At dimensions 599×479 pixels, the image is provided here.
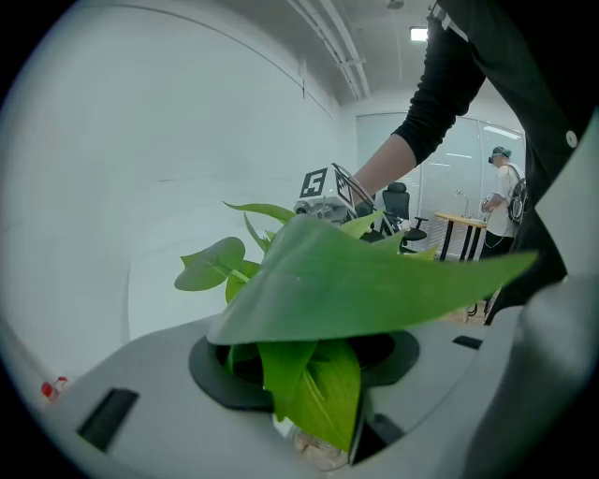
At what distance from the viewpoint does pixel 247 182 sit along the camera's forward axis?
852mm

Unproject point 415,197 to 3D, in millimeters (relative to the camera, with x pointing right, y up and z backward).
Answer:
(1949, 717, -1993)

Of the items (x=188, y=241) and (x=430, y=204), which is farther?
(x=430, y=204)

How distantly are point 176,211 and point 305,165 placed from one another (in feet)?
4.058

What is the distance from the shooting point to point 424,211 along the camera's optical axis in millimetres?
1957

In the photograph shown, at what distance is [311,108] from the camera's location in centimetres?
128.9

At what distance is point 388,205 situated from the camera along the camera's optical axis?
204.4cm

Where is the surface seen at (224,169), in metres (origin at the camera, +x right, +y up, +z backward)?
(-0.439, 0.398, -0.699)

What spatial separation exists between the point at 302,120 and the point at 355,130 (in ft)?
4.914

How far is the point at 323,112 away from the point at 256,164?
1.501 meters

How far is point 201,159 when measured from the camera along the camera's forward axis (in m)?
0.578

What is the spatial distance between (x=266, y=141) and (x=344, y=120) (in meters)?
2.148

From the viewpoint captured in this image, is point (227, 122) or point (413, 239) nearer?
point (227, 122)

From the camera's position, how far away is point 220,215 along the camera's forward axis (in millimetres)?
732

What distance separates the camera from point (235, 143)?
2.341 feet

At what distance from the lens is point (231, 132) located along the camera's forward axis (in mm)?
671

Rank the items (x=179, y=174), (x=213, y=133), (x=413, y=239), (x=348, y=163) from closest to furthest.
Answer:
(x=179, y=174), (x=213, y=133), (x=413, y=239), (x=348, y=163)

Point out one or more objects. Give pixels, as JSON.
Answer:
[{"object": "ceiling panel", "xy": [420, 35]}]
